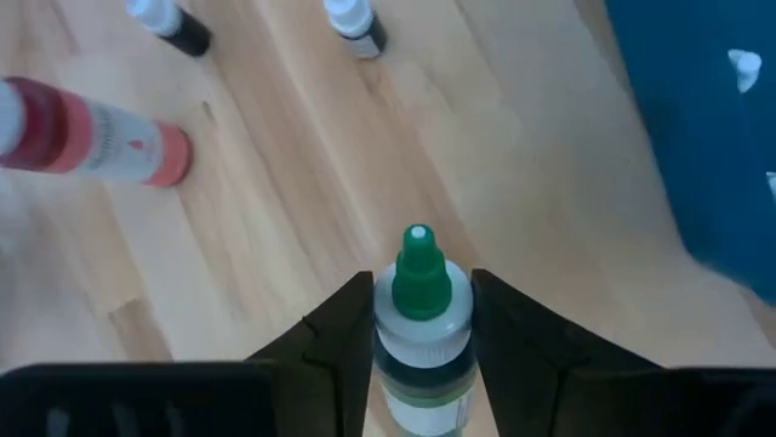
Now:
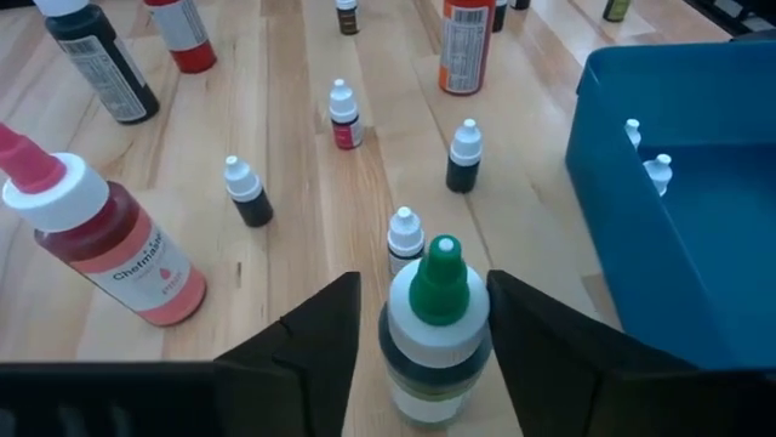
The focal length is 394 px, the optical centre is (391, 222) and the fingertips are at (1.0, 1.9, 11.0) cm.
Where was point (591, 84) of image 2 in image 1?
out of view
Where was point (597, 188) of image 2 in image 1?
out of view
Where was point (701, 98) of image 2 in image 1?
out of view
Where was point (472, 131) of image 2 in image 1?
out of view
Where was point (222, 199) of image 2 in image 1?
[151, 36]
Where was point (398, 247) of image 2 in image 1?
[344, 29]
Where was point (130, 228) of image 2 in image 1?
[67, 121]
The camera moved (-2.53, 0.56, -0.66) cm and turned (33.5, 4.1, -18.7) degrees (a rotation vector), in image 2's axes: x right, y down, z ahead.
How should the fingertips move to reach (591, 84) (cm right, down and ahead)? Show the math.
Match in image 1: out of view, so can't triangulate
Estimated depth ~ 20.5 cm
Right of the camera ~ 10.5 cm
Down from the camera ~ -7.3 cm
From the fingertips = (right, down, depth) - fingertips = (10.5, -7.3, 20.5) - (1.0, 1.9, 11.0) = (9.5, -9.2, 9.5) cm
Would the fingertips close on that exact spot? no
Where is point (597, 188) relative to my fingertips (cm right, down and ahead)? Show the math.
Match in image 1: out of view, so can't triangulate
Estimated depth ~ 21.0 cm
Right of the camera = (x - centre x) * depth / focal length = (597 - 391) * 21.0 / 394 = 11.0 cm
Down from the camera = (y - centre y) * depth / focal length = (188 - 222) * 21.0 / 394 = -1.8 cm
From the fingertips = (right, down, depth) - fingertips = (11.0, -1.8, 21.0) - (1.0, 1.9, 11.0) = (10.0, -3.7, 10.0) cm
Would the fingertips close on that exact spot? no
